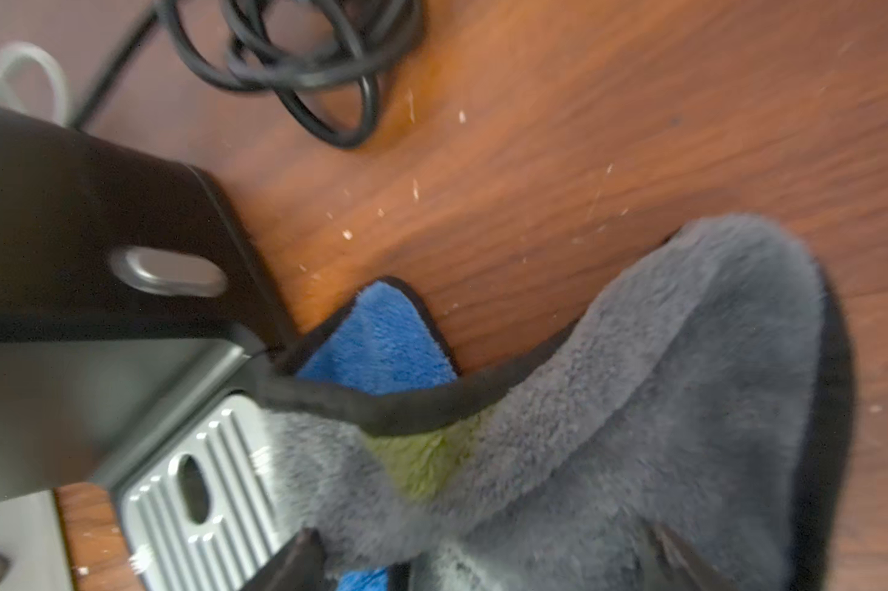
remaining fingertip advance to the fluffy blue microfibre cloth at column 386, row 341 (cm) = 5.8
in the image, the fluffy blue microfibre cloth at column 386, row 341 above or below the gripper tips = above
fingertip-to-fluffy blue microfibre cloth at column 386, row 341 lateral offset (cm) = left: 2.8
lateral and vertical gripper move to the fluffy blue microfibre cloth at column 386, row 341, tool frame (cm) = left: 2.8, then up: 2.0
